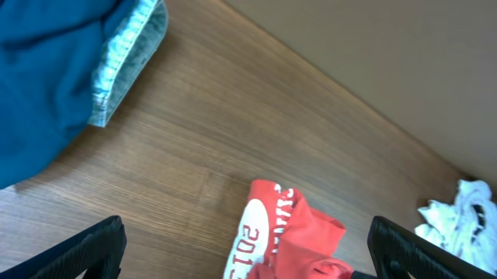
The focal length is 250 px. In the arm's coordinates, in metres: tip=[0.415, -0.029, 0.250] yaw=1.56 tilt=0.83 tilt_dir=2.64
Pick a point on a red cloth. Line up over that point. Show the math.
Red cloth: pixel (289, 236)
Where the gripper would land: (153, 210)
Offset right in the image ~ 0.164 m
Offset up in the image ~ -0.031 m
Image right, in the arm's axes = (cos(yaw), sin(yaw)) = (cos(1.56), sin(1.56)) = (0.011, 1.000)
Image up, in the arm's axes = (-sin(yaw), cos(yaw)) = (-1.000, 0.011)
Move = offset right * image right + offset up * image up = 0.164 * (0.011, 1.000) + (-0.031) * (-1.000, 0.011) = (0.033, 0.164) m
Goal = tip + move = (0.415, -0.029) + (0.033, 0.164) = (0.448, 0.135) m
Length of the move = sqrt(0.033**2 + 0.164**2) = 0.167 m
Lined up before moving (within 0.02 m)? 0.167 >= 0.02, so no
